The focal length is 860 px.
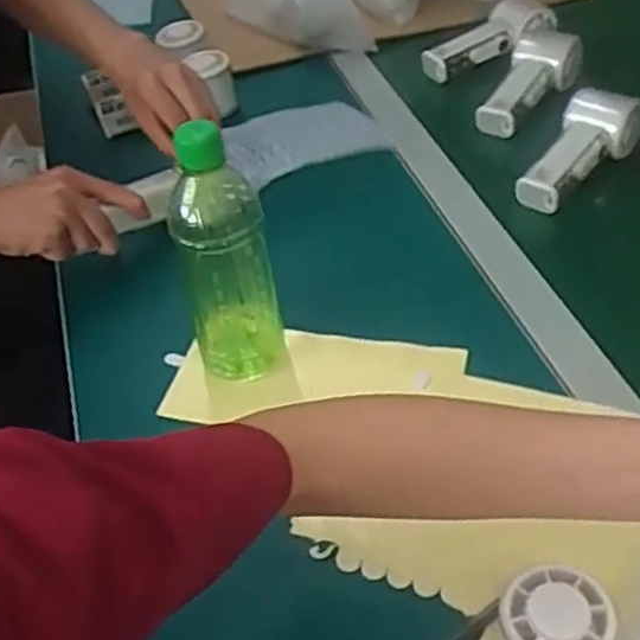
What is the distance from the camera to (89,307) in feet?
2.354

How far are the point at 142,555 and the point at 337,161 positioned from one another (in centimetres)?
52.3

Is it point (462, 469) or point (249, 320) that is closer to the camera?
point (462, 469)

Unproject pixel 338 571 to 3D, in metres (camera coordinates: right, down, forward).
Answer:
(0.011, 0.157, 0.534)

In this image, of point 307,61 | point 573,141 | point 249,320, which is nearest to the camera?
point 249,320

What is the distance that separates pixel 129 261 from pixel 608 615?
1.581ft

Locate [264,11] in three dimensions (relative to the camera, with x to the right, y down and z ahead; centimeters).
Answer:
(-6.9, -38.3, 106.3)

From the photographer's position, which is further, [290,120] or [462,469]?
[290,120]

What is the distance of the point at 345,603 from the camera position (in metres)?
0.518

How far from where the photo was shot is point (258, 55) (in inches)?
42.84

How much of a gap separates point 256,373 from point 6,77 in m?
1.009

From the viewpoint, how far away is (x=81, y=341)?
703 millimetres

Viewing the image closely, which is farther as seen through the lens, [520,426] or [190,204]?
[190,204]

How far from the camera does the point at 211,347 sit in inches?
25.92

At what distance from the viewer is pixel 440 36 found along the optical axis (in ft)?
3.427

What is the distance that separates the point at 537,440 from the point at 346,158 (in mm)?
450

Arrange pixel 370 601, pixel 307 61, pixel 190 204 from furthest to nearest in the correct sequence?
pixel 307 61
pixel 190 204
pixel 370 601

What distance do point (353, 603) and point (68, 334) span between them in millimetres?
342

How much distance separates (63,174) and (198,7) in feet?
1.894

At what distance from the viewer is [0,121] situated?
1508mm

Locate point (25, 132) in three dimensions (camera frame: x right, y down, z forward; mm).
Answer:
(-523, -333, 1507)

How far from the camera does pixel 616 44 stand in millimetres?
1208

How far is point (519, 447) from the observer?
40.5 cm
